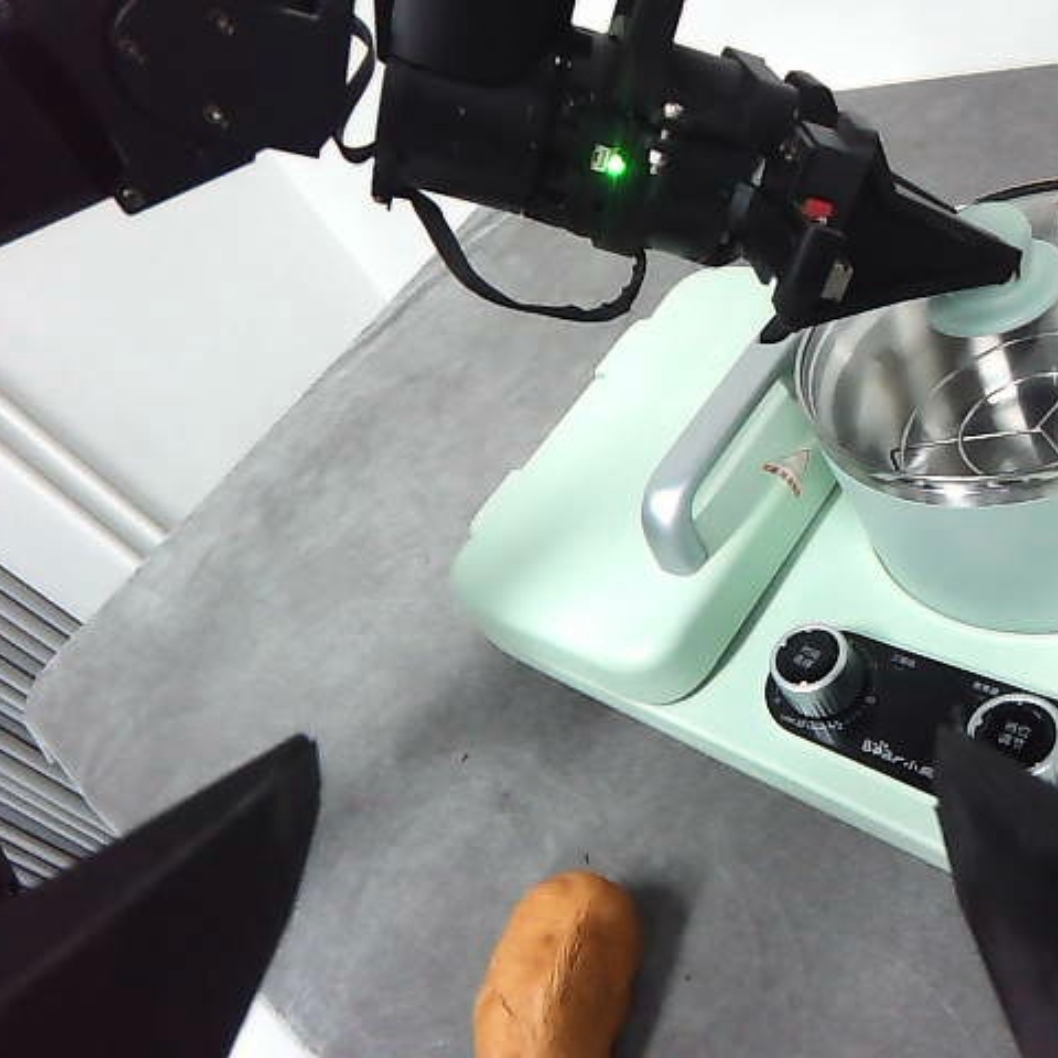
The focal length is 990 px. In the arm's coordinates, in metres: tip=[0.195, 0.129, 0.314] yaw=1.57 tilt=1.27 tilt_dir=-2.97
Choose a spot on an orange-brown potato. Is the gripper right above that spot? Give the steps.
Orange-brown potato: at (558, 962)
Spot straight below the gripper: below the picture
Error right in the picture: about -0.161 m
Error up in the picture: about 0.109 m
Picture right, in the arm's axes = (cos(yaw), sin(yaw)) = (cos(1.57), sin(1.57)) = (0.001, 1.000)
Picture up, in the arm's axes = (-sin(yaw), cos(yaw)) = (-1.000, 0.001)
Move = error right * picture right + error up * picture up = -0.161 * (0.001, 1.000) + 0.109 * (-1.000, 0.001) = (-0.109, -0.161) m
New position = tip + move = (0.195, 0.129) + (-0.109, -0.161) = (0.086, -0.032) m
Length of the move = sqrt((-0.109)^2 + (-0.161)^2) = 0.194 m
Lined up (within 0.02 m)? 0.194 >= 0.02, so no
